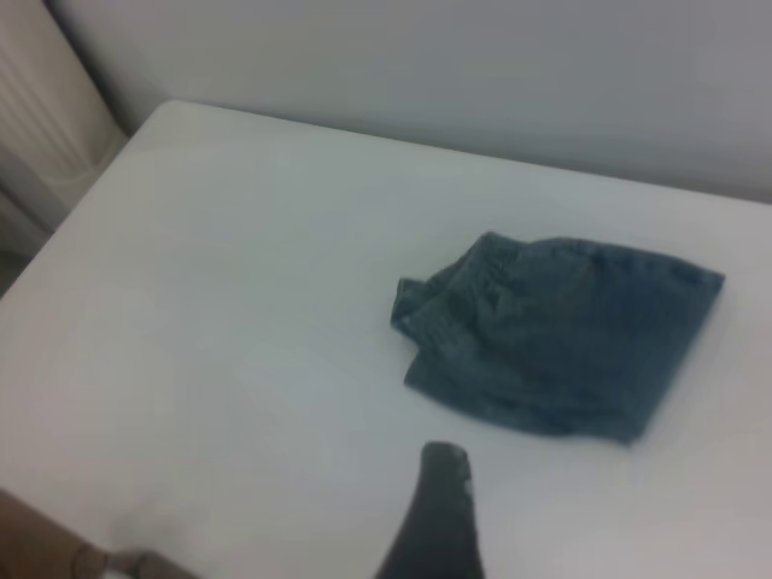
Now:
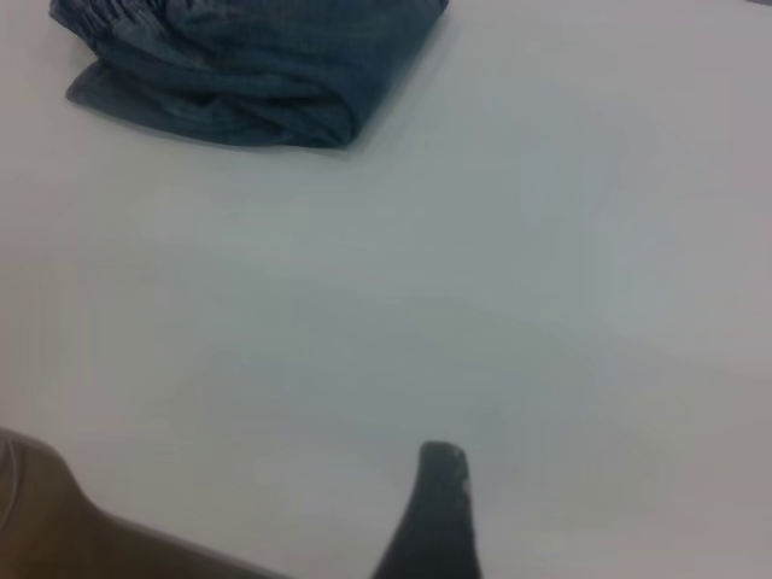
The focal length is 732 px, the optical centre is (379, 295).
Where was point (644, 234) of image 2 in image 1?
out of view
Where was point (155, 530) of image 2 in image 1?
out of view
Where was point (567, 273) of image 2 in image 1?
out of view
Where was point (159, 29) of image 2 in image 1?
[475, 347]
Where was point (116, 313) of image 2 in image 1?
out of view
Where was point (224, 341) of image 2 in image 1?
out of view
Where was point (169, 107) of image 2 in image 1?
[482, 410]
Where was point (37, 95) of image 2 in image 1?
[382, 391]
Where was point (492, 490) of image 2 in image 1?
out of view
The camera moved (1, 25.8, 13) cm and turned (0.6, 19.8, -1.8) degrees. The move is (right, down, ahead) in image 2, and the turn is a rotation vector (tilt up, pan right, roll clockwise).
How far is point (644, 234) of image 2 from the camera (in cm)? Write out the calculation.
Match in image 1: out of view, so can't triangulate
Depth ~ 49.3 cm
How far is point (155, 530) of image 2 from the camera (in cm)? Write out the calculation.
Match in image 1: out of view, so can't triangulate
Depth ~ 38.8 cm
